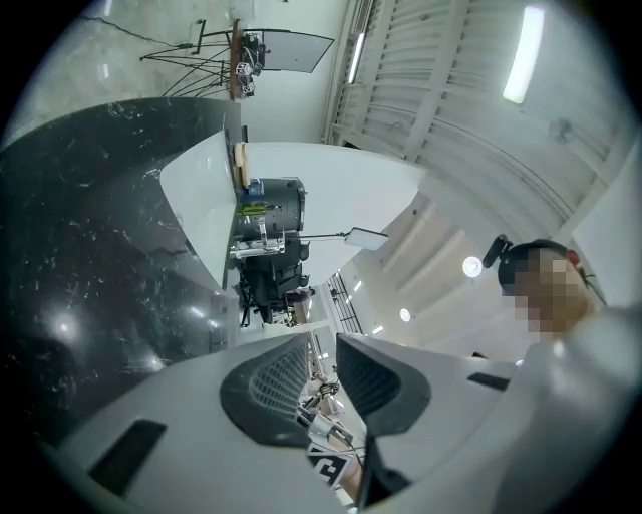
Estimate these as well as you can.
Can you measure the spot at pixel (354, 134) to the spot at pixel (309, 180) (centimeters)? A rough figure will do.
242 cm
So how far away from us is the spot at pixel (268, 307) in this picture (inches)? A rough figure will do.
80 in
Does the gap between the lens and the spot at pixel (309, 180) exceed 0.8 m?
yes
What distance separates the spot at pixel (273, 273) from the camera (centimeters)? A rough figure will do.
161 cm
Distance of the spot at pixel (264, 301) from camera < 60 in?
no
